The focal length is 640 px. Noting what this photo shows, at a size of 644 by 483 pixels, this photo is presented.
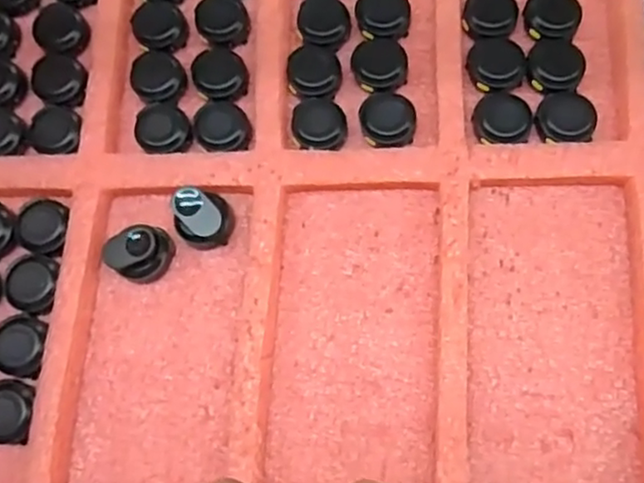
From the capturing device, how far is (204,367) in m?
0.33

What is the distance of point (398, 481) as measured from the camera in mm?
304

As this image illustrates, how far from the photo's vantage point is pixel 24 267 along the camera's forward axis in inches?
13.43

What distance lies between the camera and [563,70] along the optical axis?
1.107ft

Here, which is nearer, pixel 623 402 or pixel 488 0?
pixel 623 402

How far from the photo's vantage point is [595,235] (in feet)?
1.06

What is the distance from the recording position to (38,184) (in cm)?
35.4

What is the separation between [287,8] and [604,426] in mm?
275

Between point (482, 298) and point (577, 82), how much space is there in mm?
127

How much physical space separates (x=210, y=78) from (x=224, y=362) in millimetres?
153

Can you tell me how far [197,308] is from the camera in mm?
337

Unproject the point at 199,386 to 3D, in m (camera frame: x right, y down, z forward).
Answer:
(-0.061, 0.073, 0.326)

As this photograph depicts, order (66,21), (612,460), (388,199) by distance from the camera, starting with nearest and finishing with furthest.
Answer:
(612,460) < (388,199) < (66,21)

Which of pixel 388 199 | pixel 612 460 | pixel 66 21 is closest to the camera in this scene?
pixel 612 460

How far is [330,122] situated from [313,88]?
23 millimetres

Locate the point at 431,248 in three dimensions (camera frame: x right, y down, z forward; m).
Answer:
(0.057, 0.004, 0.330)

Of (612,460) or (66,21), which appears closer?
(612,460)

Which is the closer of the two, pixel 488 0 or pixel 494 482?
pixel 494 482

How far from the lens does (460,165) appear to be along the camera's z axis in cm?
32.7

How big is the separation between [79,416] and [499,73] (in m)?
0.28

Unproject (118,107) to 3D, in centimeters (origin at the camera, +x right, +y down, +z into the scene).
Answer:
(-11.2, -7.4, 36.9)

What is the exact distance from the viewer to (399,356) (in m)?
0.32

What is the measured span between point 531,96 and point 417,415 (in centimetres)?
17.8
